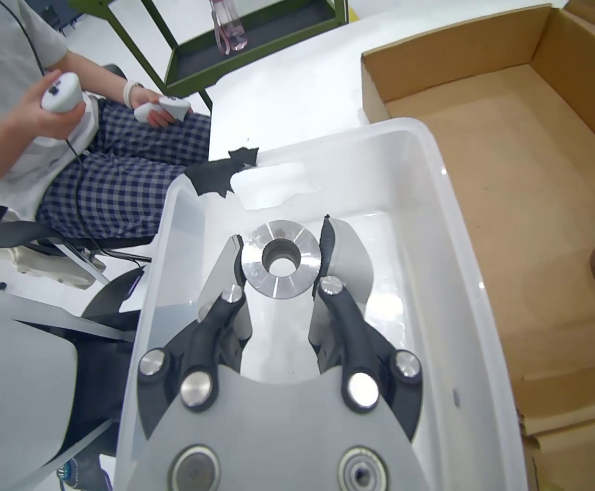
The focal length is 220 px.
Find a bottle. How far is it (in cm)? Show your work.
Pixel: (230, 35)
Opposite edges: (214, 28), (240, 20)
Apparent size = sqrt((240 - 214)^2 + (28 - 20)^2) = 27 px
True size: about 9.9 cm
Distance = focal length * true size / apparent size = 220 * 9.9 / 27 = 80.7 cm
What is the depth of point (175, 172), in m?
0.461
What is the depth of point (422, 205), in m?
0.140
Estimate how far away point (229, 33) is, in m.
0.801
